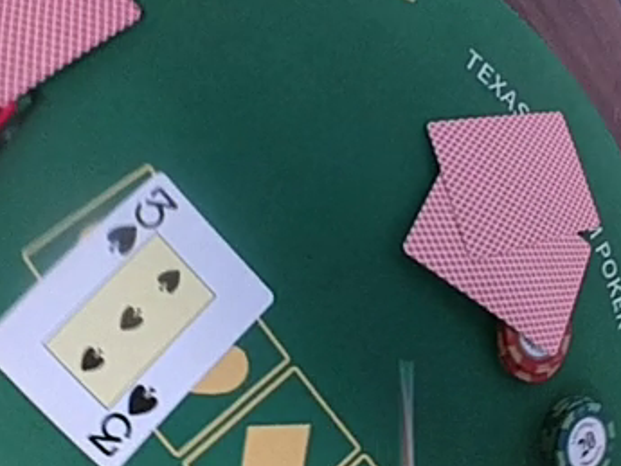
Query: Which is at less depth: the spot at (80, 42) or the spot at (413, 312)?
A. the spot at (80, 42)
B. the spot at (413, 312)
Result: A
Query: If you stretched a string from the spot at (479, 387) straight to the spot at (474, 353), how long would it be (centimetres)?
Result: 1.5 centimetres
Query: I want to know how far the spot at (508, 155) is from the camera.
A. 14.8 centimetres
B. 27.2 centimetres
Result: B
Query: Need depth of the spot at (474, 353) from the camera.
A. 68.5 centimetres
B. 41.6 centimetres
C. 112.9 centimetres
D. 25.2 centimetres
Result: D
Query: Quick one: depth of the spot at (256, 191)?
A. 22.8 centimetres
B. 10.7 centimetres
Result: A
